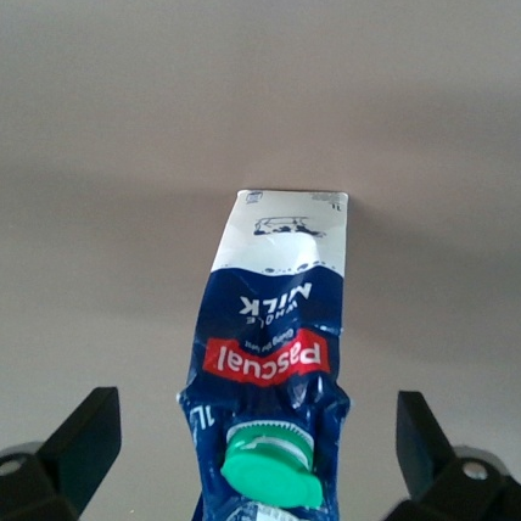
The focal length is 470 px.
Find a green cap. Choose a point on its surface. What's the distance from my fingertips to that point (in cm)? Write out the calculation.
Where the fingertips would meet: at (263, 402), depth ≈ 16.4 cm
Green cap: at (268, 466), depth ≈ 15.2 cm
Ahead = object depth - fingertip depth = 15.2 - 16.4 = -1.2 cm
Right of the fingertips ≈ 0.3 cm
Down from the fingertips ≈ 1.7 cm
Total distance = sqrt(ahead^2 + right^2 + down^2) = sqrt((-1.2)^2 + 0.3^2 + 1.7^2) = 2.1 cm
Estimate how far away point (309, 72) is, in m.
0.284
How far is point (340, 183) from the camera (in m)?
0.315
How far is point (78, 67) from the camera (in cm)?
29.1
